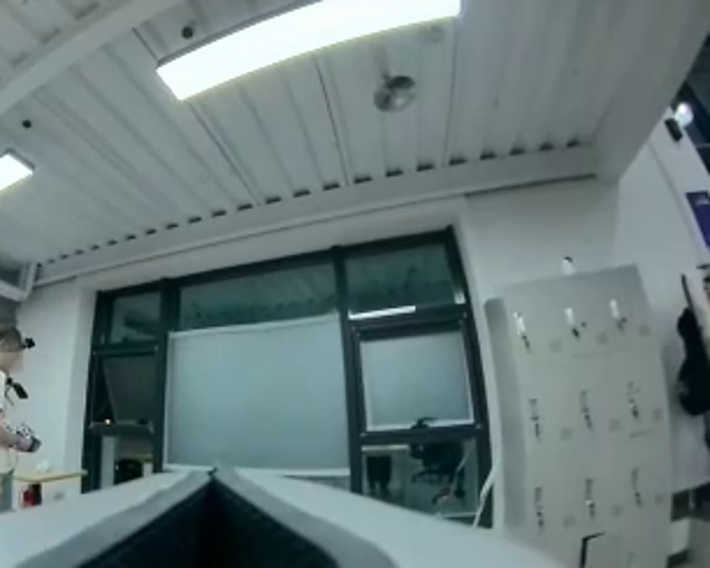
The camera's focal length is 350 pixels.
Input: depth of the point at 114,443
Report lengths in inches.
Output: 101.0 inches
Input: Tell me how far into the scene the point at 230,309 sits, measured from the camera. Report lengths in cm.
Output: 290.2 centimeters
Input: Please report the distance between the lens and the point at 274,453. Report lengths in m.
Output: 2.471 meters
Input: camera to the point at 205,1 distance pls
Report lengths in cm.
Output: 117.6 centimeters
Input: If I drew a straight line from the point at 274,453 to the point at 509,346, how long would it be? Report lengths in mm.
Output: 1765 millimeters
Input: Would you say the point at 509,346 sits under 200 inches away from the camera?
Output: Yes
